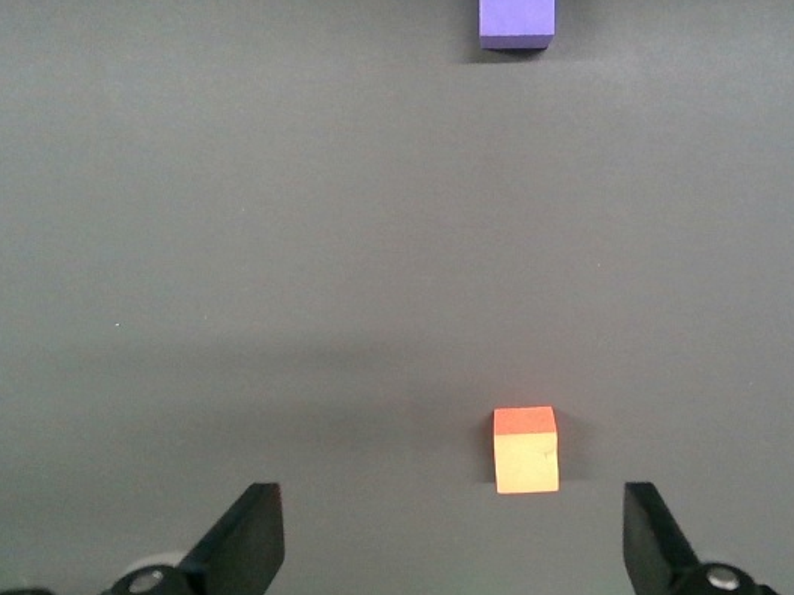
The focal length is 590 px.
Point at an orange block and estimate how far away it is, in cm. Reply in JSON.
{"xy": [525, 431], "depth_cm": 56.2}
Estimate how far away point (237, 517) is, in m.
0.131
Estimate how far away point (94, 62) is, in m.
0.546
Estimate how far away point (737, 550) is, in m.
0.640
